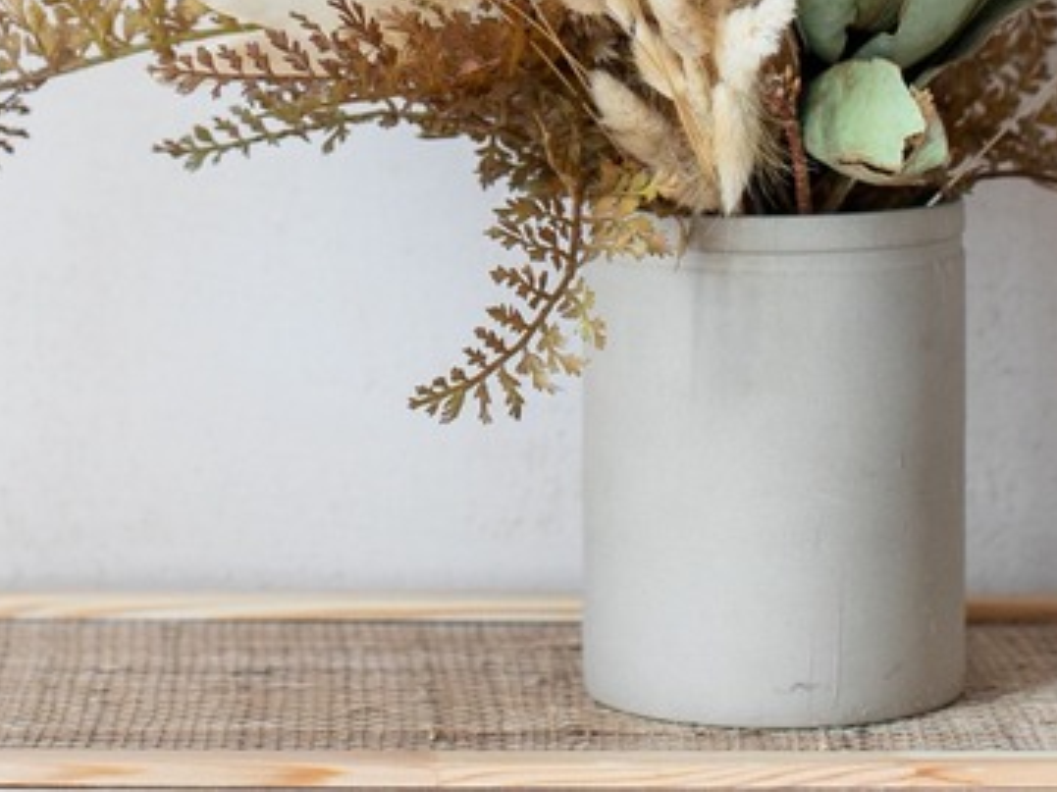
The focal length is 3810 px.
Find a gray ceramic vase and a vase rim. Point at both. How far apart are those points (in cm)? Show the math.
Gray ceramic vase: pixel (778, 472), depth ≈ 126.7 cm
Vase rim: pixel (822, 231), depth ≈ 126.3 cm
Difference in the image plane ≈ 8.2 cm
Depth difference = 126.7 - 126.3 = 0.4 cm
Distance = sqrt(difference in the image plane^2 + depth difference^2) = sqrt(8.2^2 + 0.4^2) = 8.2 cm
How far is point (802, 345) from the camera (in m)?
1.264
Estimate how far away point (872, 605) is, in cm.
128.1
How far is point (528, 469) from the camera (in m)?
1.500
